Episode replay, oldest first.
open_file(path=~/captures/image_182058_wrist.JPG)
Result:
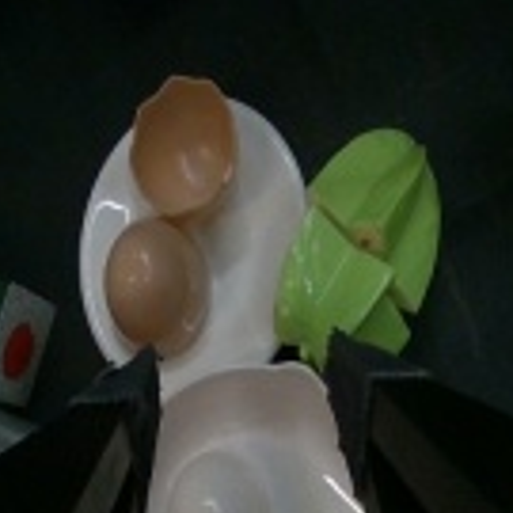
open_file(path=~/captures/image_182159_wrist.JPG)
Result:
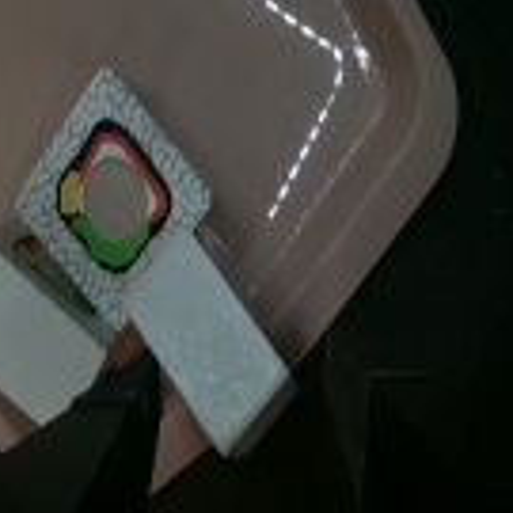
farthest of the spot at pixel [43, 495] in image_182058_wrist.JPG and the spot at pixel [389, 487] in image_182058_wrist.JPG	The spot at pixel [389, 487] in image_182058_wrist.JPG.
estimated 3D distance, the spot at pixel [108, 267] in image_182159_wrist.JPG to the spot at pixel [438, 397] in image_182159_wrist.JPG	9 centimetres.
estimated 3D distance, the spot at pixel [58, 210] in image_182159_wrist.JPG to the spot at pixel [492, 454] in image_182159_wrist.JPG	12 centimetres.
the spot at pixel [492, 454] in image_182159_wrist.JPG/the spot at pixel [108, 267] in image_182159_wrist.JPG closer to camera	The spot at pixel [492, 454] in image_182159_wrist.JPG.
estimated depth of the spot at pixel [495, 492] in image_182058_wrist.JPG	8 centimetres.
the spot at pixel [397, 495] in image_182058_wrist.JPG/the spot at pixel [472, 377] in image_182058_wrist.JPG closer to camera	The spot at pixel [397, 495] in image_182058_wrist.JPG.
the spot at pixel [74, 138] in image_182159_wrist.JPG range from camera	16 centimetres.
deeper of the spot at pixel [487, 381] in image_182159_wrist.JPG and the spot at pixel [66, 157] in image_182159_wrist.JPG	The spot at pixel [487, 381] in image_182159_wrist.JPG.
